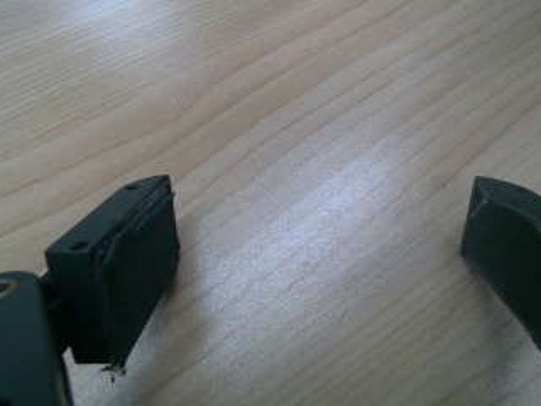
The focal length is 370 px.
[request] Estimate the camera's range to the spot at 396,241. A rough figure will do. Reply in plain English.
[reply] The depth of the spot at 396,241 is 10 centimeters.
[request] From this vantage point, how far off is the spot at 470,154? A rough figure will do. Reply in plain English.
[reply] From where the picture was taken, the spot at 470,154 is about 12 centimeters away.
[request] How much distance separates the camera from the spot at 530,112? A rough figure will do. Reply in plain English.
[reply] The z-distance from the camera to the spot at 530,112 is 12 centimeters.
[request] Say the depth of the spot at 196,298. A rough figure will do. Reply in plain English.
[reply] Looking through the camera, the spot at 196,298 is about 10 centimeters away.
